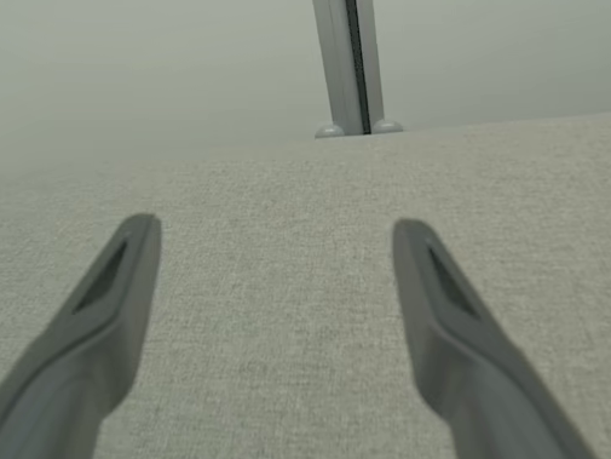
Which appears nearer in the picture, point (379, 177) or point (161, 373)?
point (161, 373)

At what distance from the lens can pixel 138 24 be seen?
691mm

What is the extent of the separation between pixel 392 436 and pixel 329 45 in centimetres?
54.5

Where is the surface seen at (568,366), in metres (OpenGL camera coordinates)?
(0.096, -0.050, -0.221)

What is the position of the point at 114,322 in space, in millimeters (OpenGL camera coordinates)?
(-26, -13, -80)

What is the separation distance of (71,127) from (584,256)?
2.312 feet

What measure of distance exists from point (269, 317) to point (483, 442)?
201mm

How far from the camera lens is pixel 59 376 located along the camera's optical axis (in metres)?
0.072

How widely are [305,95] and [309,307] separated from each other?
48.3cm

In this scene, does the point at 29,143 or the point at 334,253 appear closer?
the point at 334,253

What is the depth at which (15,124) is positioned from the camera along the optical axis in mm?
807

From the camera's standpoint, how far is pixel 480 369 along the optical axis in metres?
0.077

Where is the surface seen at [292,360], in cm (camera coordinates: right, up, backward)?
(-0.6, -5.4, -24.5)

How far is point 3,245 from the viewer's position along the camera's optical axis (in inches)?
14.55

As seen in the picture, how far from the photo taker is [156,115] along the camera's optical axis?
760 mm

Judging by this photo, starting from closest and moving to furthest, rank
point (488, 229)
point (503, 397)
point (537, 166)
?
1. point (503, 397)
2. point (488, 229)
3. point (537, 166)

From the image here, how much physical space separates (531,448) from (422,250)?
0.038m

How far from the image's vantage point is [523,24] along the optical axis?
62.2 centimetres

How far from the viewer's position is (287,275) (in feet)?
0.955

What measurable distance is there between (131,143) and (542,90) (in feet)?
1.709

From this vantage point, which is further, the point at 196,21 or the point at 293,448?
the point at 196,21

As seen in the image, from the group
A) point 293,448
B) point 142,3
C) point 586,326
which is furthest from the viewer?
point 142,3

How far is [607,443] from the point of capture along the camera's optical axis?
7.62 inches
